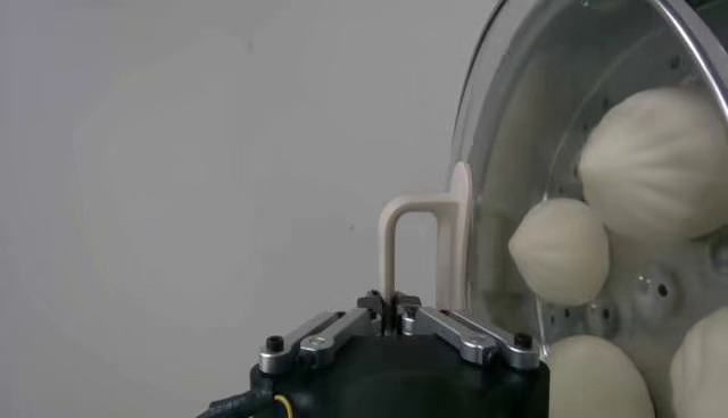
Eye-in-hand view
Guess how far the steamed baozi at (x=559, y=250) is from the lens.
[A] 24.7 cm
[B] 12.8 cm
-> A
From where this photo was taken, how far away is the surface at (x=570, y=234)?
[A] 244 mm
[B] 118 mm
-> A
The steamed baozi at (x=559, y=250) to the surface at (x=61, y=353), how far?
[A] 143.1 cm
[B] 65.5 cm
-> B
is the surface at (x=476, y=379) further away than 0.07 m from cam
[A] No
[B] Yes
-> B
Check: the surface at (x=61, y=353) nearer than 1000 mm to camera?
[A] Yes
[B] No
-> A
